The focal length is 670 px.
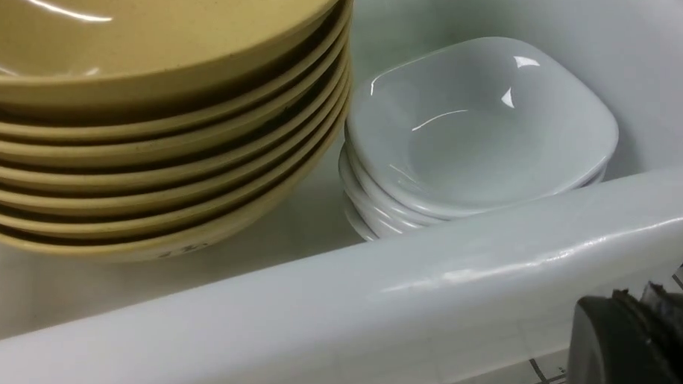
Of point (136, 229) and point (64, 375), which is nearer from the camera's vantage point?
point (64, 375)

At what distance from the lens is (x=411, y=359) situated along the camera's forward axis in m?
0.262

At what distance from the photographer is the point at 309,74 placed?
0.278 m

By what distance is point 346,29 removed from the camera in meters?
0.302

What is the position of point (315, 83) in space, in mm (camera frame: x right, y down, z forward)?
(-11, -47, 290)

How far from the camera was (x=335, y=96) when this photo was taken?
304 mm

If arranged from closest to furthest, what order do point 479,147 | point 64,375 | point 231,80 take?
1. point 64,375
2. point 231,80
3. point 479,147

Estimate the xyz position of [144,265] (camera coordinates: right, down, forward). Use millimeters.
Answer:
(-101, 37, 354)

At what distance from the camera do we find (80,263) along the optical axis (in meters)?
0.357

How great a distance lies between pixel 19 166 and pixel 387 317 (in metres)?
0.152

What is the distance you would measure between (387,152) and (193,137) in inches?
4.07

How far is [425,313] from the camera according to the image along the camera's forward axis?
0.193m

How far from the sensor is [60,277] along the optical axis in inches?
13.88

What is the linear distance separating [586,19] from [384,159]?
5.20 inches

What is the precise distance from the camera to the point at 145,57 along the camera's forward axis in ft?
1.108

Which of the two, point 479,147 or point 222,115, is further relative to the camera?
point 479,147

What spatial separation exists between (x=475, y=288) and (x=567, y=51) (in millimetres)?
213
